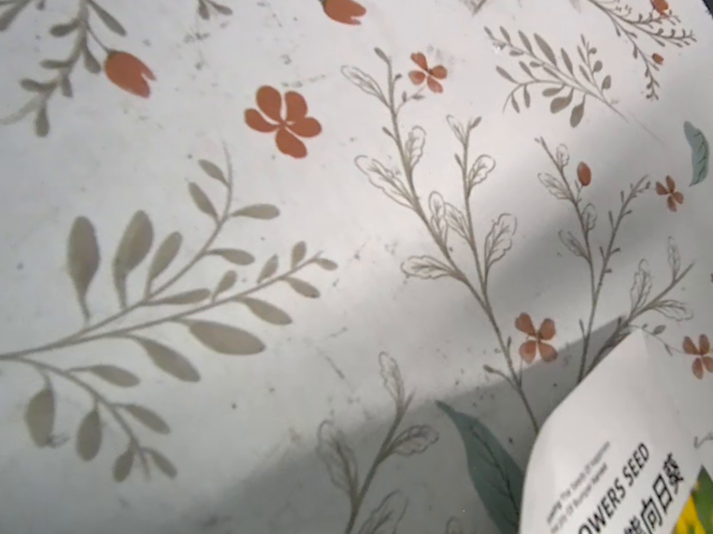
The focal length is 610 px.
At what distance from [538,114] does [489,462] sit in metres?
0.102

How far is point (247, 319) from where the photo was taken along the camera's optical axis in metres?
0.132

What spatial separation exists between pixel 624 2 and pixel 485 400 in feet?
0.549

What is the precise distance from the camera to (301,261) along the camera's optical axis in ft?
0.461

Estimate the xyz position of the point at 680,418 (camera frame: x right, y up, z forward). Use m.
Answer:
(0.094, -0.042, 0.159)

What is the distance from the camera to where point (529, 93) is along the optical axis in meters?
0.186

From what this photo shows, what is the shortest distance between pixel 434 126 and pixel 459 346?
2.31 inches

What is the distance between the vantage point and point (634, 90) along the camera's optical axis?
206 millimetres

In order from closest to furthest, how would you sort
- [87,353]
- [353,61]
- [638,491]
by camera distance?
1. [87,353]
2. [638,491]
3. [353,61]

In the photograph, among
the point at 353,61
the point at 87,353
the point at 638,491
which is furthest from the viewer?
the point at 353,61

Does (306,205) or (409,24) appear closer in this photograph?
(306,205)

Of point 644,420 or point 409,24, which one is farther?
point 409,24

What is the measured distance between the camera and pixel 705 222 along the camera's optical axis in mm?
195

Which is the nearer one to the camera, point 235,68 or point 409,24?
point 235,68

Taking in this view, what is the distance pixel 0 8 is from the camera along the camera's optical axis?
0.460 ft

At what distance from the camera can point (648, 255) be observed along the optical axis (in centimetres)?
17.9

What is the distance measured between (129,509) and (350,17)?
121mm

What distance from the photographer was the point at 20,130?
0.434 feet

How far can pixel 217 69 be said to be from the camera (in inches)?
5.95

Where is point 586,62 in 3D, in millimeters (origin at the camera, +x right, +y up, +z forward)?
(80, 67, 201)

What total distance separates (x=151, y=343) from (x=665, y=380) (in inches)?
5.26

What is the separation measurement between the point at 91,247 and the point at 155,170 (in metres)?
0.020

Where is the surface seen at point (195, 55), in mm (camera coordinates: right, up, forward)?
(-33, 44, 151)
